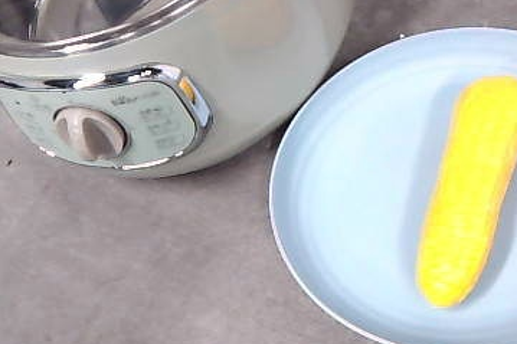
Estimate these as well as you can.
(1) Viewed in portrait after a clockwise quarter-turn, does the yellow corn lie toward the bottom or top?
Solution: Bottom.
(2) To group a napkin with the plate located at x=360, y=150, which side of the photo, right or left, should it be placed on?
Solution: Right.
